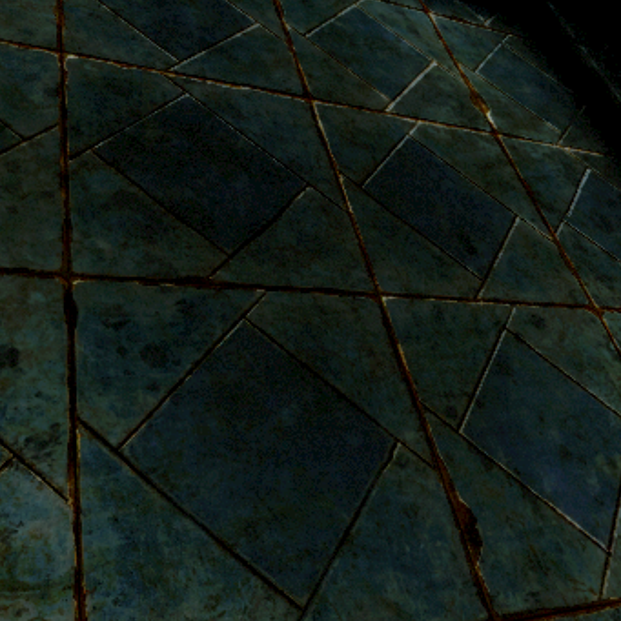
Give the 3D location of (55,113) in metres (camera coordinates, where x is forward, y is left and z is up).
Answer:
(2.52, 1.15, 0.88)

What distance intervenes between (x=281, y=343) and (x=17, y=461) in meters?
1.09

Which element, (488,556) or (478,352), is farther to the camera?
(478,352)

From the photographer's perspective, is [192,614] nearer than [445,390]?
Yes

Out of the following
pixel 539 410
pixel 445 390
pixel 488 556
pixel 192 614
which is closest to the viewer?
pixel 192 614

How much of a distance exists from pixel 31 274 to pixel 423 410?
1.63m

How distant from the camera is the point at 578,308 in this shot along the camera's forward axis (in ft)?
10.9

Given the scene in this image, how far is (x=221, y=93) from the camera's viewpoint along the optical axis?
10.2 ft

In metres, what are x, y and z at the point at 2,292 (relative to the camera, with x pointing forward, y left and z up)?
(1.93, 1.09, 0.07)

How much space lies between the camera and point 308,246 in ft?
8.94

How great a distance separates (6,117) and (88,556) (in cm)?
187

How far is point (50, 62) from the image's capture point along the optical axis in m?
2.70

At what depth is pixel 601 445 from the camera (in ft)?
9.17

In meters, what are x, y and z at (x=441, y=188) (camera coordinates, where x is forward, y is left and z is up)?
(3.46, -0.71, 0.68)

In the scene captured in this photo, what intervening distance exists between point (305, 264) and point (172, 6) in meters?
1.90

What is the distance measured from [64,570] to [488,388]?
1.91 metres

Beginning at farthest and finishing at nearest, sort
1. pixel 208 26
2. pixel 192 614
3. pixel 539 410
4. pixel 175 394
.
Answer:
pixel 208 26 > pixel 539 410 > pixel 175 394 > pixel 192 614

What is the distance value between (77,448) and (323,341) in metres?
1.09

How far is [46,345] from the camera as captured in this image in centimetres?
189

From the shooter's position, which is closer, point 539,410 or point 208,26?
point 539,410

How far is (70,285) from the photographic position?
81.1 inches

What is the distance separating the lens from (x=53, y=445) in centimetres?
171

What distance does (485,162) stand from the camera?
382cm
